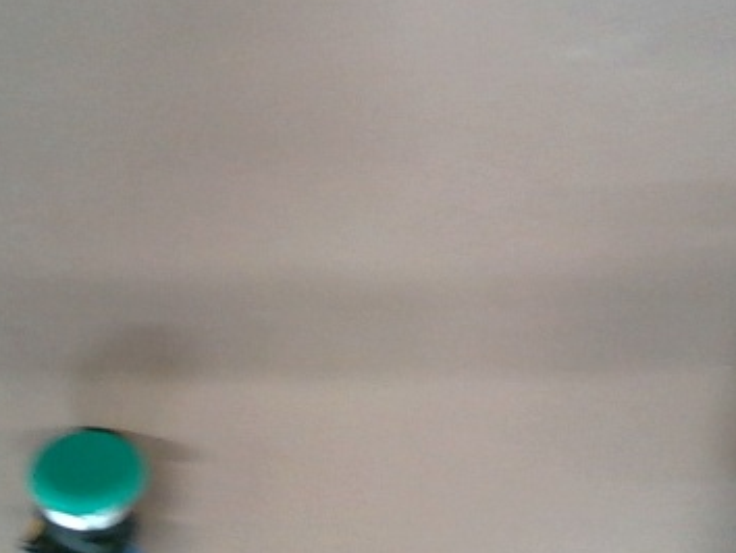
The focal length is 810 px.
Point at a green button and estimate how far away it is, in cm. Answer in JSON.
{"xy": [88, 472], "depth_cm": 27.7}
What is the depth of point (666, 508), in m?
0.305
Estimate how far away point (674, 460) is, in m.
0.294
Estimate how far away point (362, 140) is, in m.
0.241
